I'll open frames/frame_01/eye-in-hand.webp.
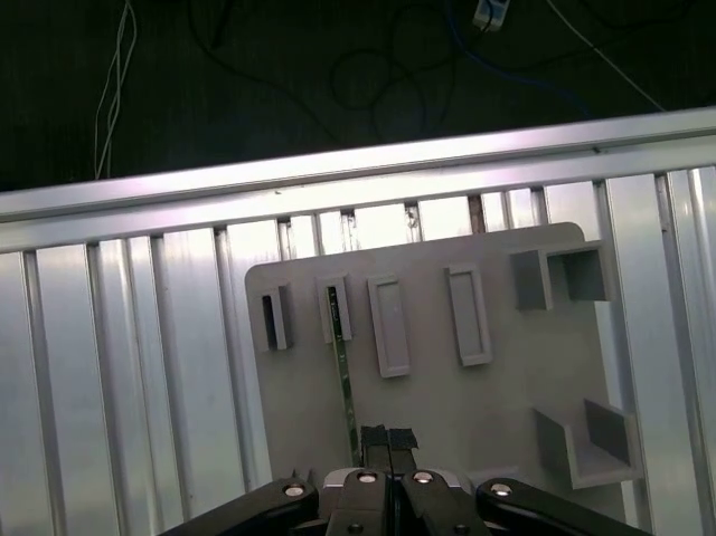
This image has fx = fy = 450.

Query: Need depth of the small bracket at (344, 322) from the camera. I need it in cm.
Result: 24.4cm.
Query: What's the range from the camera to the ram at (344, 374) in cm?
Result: 25.7cm.
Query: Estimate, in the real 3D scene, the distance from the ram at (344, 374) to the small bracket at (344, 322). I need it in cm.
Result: 3.4cm.
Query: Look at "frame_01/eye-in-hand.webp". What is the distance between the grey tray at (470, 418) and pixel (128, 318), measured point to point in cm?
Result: 21.7cm.
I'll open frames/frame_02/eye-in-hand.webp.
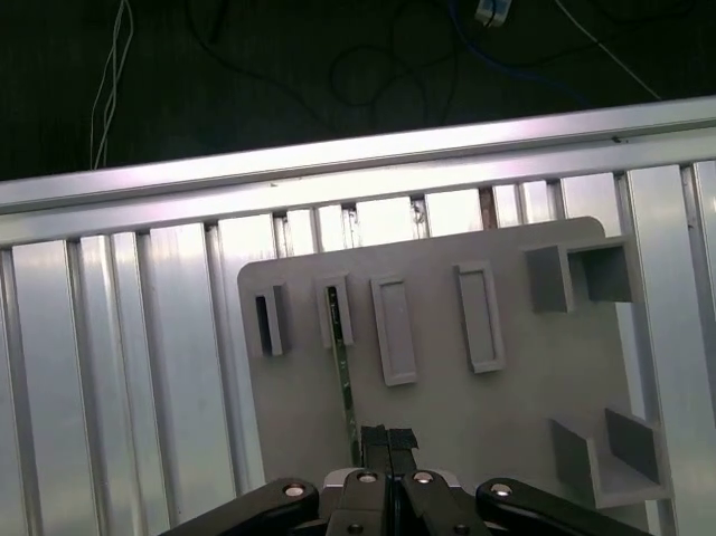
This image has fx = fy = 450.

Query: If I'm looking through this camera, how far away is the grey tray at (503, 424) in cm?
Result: 24.4cm.
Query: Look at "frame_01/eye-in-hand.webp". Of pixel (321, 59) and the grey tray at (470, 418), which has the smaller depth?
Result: The grey tray at (470, 418).
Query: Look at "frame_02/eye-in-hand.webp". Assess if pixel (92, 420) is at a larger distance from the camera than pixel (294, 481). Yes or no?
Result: Yes.
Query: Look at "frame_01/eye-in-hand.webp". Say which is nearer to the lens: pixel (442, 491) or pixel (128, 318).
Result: Pixel (442, 491).
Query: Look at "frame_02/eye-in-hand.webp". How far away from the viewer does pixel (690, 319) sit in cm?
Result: 25.4cm.
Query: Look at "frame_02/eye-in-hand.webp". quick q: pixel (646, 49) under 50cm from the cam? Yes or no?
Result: No.
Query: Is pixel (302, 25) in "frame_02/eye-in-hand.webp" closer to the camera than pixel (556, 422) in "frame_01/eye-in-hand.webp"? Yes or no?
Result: No.
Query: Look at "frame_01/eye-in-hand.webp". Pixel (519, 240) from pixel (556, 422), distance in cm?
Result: 10.6cm.
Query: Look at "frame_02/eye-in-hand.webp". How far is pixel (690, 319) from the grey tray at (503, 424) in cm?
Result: 12.6cm.
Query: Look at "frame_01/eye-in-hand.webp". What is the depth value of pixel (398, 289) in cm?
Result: 25.7cm.
